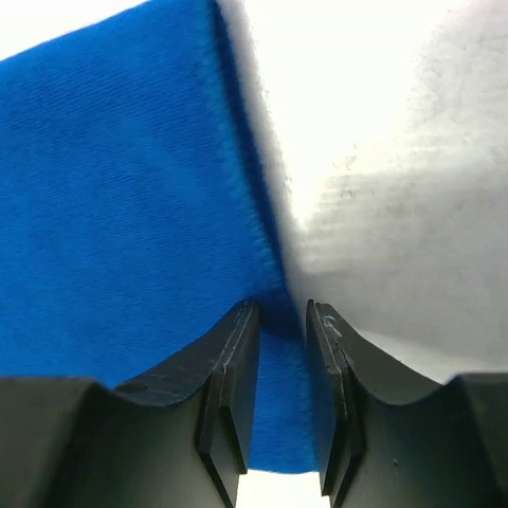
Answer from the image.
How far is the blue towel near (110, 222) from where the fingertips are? 66 mm
